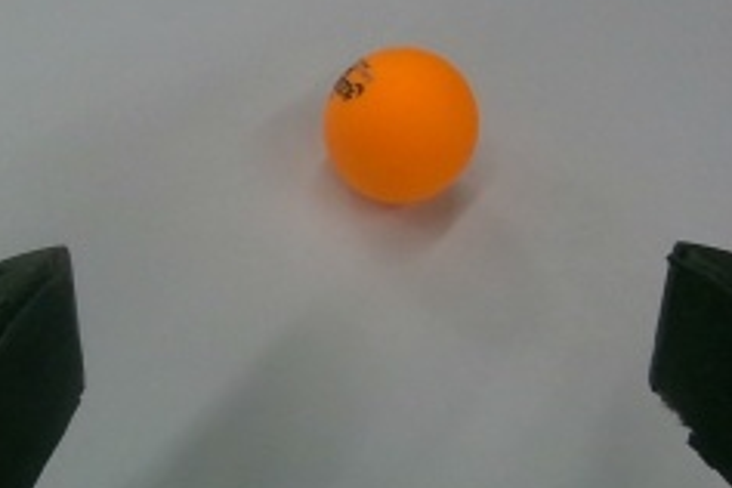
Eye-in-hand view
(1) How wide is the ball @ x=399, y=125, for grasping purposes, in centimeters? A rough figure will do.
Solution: Something like 4 centimeters.
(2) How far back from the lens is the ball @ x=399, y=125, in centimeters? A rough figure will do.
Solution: Looks like 16 centimeters.
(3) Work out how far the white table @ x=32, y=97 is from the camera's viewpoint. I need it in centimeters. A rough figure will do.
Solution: About 20 centimeters.
